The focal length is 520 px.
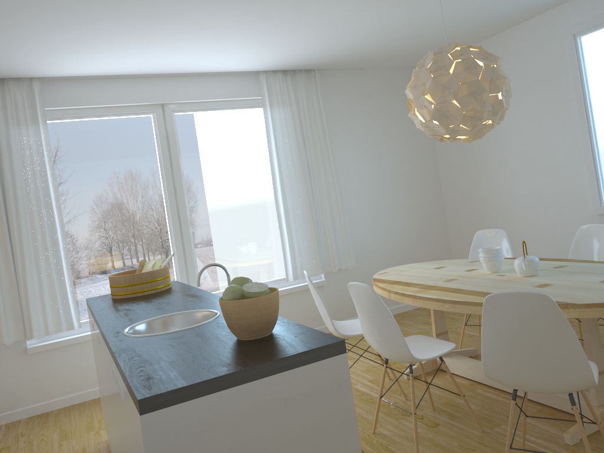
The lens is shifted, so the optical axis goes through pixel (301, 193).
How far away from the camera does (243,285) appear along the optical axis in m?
1.73

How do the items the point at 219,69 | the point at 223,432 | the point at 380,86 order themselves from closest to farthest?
the point at 223,432 < the point at 219,69 < the point at 380,86

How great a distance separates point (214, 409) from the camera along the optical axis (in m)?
1.38

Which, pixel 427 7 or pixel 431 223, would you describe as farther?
pixel 431 223

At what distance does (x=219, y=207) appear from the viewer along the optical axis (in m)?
5.05

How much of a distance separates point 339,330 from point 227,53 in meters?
2.44

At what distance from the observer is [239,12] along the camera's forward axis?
3531 mm

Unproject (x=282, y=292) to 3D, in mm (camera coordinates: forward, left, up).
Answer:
(5108, 193, -972)

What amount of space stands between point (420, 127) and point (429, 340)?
133 centimetres

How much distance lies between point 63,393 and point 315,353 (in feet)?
11.8

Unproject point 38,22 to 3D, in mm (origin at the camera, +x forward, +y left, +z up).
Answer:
(3203, 1619, 1052)

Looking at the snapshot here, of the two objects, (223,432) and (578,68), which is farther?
(578,68)

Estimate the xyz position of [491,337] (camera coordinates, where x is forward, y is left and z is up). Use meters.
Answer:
(2.17, -0.79, -0.60)

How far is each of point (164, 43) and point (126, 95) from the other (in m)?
0.93

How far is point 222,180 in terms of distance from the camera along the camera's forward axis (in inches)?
200

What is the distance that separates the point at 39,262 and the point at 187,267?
1252mm

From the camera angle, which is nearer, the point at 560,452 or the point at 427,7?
the point at 560,452

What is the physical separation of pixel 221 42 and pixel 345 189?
2.16 m

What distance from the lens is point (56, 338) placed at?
14.2 feet

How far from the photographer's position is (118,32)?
3.57m

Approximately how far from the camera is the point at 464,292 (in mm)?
2965

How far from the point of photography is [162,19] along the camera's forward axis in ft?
11.3

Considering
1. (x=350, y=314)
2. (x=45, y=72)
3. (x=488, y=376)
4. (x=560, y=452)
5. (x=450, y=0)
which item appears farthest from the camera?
(x=350, y=314)
